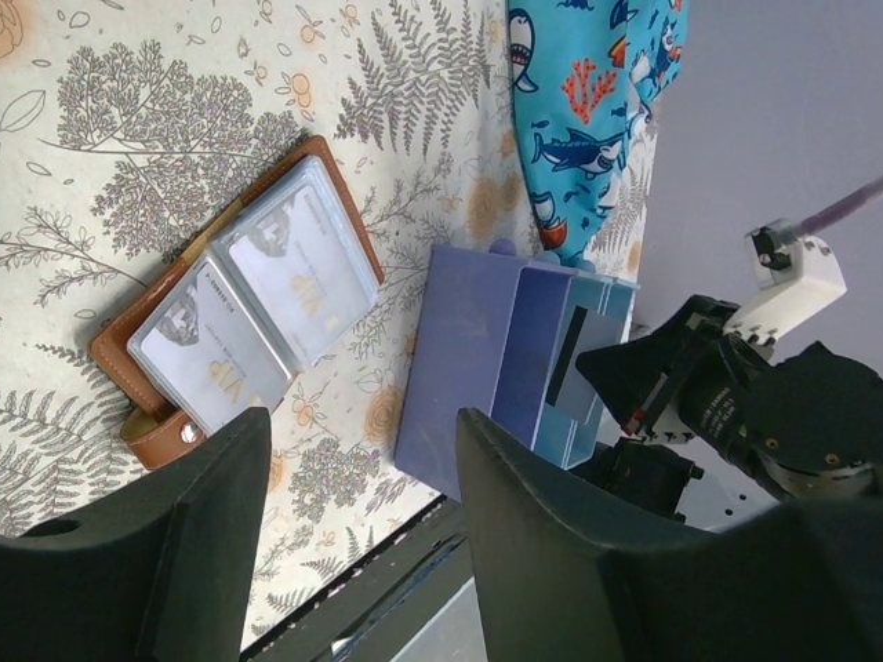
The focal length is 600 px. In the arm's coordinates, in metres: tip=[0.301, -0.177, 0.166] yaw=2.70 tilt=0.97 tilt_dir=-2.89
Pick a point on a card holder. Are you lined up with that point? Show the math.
Card holder: at (242, 297)
Where the gripper would land if it went straight down: (92, 305)
Error right in the image ≈ 0.069 m
Error up in the image ≈ -0.008 m
Image right, in the arm's axes = (cos(yaw), sin(yaw)) = (cos(2.70), sin(2.70)) = (-0.904, 0.427)
Image up, in the arm's axes = (-sin(yaw), cos(yaw)) = (-0.427, -0.904)
Move = error right × image right + error up × image up = 0.069 × (-0.904, 0.427) + (-0.008) × (-0.427, -0.904) = (-0.059, 0.037) m
Target = tip + move = (0.301, -0.177) + (-0.059, 0.037) = (0.242, -0.140) m
Distance to move = √((-0.059)² + 0.037²) = 0.070 m
Lined up (within 0.02 m)? 0.070 ≥ 0.02, so no
